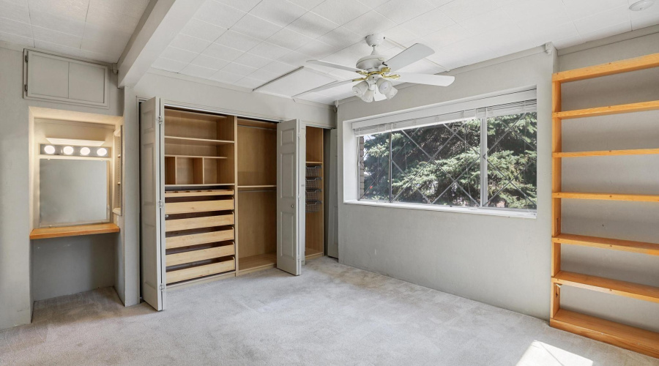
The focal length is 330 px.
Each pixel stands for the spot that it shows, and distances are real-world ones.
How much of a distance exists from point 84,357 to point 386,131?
3.80 metres

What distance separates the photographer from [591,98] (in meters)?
2.77

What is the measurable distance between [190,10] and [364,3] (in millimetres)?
1095

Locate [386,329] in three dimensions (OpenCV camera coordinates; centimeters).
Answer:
(48, 123, 274)

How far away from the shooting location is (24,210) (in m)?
2.88

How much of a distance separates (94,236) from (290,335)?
272 centimetres

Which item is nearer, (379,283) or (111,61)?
(111,61)

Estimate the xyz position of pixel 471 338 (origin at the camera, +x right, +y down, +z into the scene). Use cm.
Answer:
(113, 123, 258)

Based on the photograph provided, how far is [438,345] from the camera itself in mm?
2492

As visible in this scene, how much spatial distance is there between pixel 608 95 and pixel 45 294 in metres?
5.69

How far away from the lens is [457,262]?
3504mm

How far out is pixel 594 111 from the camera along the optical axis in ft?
8.23

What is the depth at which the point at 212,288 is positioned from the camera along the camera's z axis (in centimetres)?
374

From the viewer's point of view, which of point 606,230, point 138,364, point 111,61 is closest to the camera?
point 138,364

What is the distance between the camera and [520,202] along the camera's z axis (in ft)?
10.8

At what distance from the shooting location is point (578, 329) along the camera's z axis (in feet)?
8.58

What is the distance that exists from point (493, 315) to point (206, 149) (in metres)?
3.80

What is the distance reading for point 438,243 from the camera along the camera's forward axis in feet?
12.0

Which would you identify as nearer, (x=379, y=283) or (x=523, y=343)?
(x=523, y=343)

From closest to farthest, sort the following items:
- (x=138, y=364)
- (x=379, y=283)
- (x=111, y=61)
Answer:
1. (x=138, y=364)
2. (x=111, y=61)
3. (x=379, y=283)

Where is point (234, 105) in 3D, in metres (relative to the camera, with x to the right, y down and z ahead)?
(-1.20, -0.99, 4.12)

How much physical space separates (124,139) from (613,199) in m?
4.31

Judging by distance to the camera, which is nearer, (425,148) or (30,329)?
(30,329)
